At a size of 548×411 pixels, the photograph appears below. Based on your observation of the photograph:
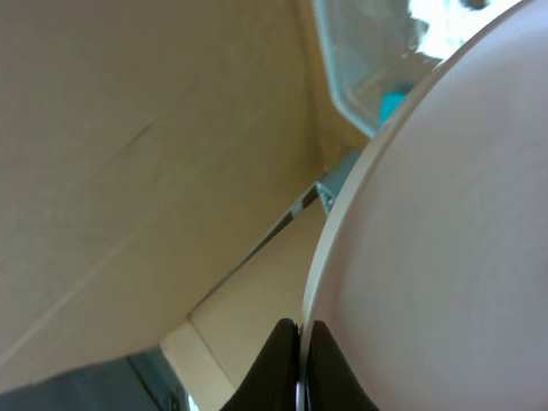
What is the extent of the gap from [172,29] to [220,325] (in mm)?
1043

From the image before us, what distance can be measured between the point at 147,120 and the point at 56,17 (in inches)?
6.34

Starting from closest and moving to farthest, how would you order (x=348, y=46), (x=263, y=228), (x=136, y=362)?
(x=348, y=46), (x=263, y=228), (x=136, y=362)

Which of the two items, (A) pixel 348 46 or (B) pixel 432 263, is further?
(A) pixel 348 46

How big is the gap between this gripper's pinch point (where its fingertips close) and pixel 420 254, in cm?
4.1

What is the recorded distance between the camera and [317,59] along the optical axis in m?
0.581

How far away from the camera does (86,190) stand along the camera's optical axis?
0.481 metres

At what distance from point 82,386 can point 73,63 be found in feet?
9.984

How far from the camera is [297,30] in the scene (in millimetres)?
549

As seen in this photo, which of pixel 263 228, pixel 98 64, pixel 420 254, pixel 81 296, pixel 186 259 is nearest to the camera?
pixel 420 254

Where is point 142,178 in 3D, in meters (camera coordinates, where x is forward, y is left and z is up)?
(0.541, 0.187, 0.038)

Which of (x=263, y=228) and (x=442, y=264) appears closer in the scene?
(x=442, y=264)

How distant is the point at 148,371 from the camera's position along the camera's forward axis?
292.0cm

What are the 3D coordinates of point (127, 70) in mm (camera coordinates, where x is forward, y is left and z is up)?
(403, 155, 144)

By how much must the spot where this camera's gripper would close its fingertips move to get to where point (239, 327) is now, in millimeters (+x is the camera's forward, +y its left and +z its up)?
(1146, 120, -369)

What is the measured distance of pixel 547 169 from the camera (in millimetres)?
107

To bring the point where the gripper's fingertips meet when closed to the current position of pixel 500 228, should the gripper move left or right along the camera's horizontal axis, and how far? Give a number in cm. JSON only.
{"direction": "right", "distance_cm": 6.2}

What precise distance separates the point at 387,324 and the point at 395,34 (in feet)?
1.120

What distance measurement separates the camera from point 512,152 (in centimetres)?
10.2

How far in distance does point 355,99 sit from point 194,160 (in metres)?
0.320

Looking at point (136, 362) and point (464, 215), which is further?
point (136, 362)

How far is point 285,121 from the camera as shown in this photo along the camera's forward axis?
28.35 inches

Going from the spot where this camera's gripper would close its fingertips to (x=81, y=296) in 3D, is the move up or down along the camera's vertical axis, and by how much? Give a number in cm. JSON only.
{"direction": "down", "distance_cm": 11.8}

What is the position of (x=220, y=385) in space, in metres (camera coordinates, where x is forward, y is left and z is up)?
(1.205, 0.169, -0.579)

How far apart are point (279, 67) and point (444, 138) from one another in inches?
20.87

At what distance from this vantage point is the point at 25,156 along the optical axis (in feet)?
1.292

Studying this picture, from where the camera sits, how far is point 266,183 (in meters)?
0.856
